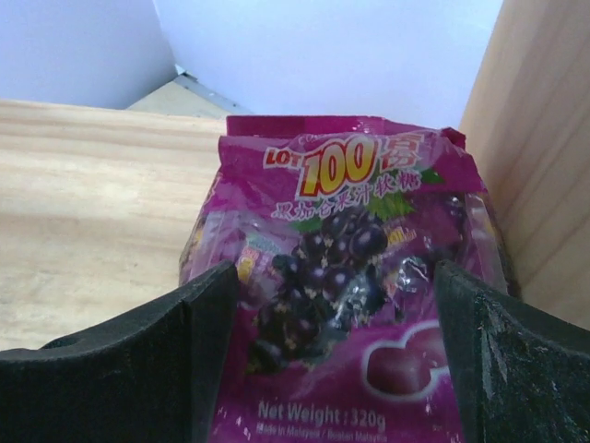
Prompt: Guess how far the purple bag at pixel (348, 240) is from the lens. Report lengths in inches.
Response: I'd estimate 6.2 in.

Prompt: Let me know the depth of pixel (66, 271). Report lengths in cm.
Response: Around 24.3 cm.

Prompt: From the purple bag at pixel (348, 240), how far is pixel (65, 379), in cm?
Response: Approximately 11.3 cm.

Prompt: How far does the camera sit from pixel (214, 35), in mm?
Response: Approximately 639 mm.

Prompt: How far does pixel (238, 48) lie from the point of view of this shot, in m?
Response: It's roughly 0.623 m from the lens.

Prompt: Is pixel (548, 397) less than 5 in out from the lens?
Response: Yes.

